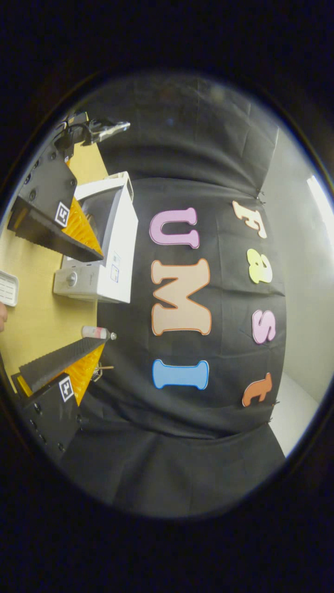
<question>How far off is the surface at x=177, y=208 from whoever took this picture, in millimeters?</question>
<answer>783</answer>
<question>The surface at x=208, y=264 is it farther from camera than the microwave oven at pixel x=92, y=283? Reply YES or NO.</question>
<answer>YES</answer>
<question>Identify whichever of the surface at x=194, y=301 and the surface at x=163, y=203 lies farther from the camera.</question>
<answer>surface at x=163, y=203</answer>
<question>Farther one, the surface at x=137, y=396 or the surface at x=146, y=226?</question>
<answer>surface at x=146, y=226</answer>
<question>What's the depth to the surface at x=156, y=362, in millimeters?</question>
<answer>671</answer>
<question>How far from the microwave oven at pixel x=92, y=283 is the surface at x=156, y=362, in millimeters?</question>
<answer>503</answer>
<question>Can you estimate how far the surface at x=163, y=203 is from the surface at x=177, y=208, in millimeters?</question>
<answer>115</answer>
